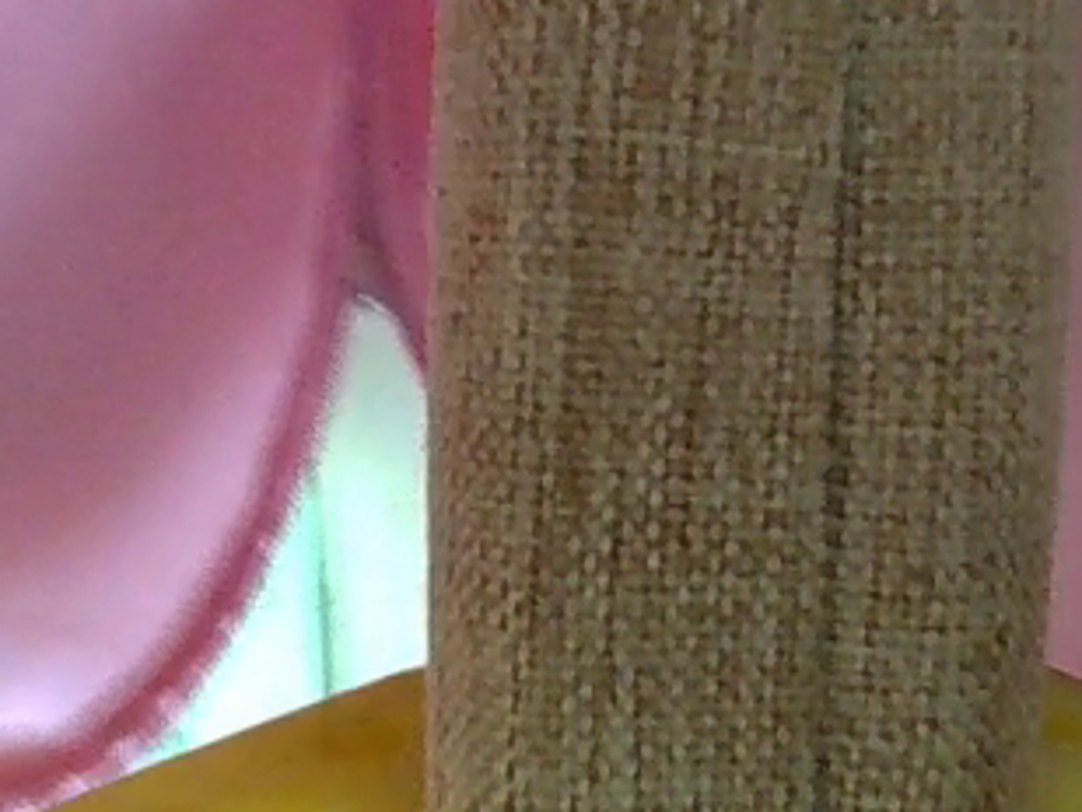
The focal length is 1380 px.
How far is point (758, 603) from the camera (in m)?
0.061
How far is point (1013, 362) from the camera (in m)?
0.063
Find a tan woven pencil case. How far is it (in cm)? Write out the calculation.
Location: (747, 278)
Endpoints: (439, 233), (1066, 249)
Apparent span = √((1066 − 439)² + (249 − 233)²) = 627 px
Physical span ≈ 2.9 cm
Depth = focal length × physical span ÷ apparent span = 1380 × 2.9 ÷ 627 = 6.4 cm
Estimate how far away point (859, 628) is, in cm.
6.1
